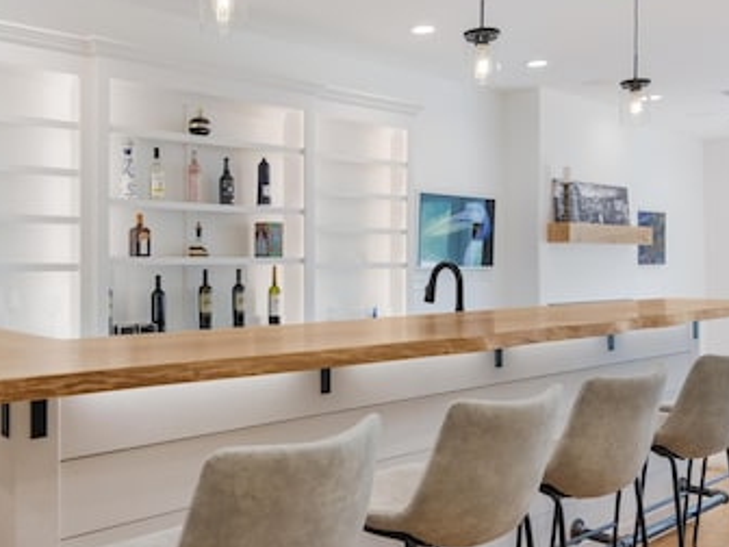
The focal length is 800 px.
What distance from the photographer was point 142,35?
4.32 metres

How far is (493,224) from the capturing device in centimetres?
684

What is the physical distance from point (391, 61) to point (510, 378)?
3365mm

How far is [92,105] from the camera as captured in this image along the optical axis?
3.78 meters

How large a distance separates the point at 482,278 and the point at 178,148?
314cm

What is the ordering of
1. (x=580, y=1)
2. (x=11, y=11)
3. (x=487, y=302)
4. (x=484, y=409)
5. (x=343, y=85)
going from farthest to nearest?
(x=487, y=302)
(x=343, y=85)
(x=580, y=1)
(x=11, y=11)
(x=484, y=409)

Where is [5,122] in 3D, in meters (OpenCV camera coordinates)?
(-1.67, -0.70, 3.53)

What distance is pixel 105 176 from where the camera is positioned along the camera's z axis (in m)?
3.82

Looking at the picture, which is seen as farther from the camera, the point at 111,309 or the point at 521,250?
the point at 521,250

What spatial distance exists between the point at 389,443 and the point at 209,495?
1.28m

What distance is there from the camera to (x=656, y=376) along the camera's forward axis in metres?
2.30

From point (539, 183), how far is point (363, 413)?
474 centimetres

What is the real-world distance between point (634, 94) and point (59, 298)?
10.0ft

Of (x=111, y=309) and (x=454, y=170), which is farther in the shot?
(x=454, y=170)

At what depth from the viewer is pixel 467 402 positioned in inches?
67.8

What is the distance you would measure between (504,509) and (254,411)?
66 centimetres

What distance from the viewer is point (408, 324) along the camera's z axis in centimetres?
267

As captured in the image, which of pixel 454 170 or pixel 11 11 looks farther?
pixel 454 170

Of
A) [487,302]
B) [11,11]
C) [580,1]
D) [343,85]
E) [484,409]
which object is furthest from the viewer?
[487,302]

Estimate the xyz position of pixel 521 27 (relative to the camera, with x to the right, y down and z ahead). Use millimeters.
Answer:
(932, -1494, 4999)

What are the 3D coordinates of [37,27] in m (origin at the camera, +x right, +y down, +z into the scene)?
(-1.62, -1.23, 3.78)

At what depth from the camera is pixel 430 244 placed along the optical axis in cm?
616

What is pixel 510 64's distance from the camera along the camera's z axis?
5929 mm
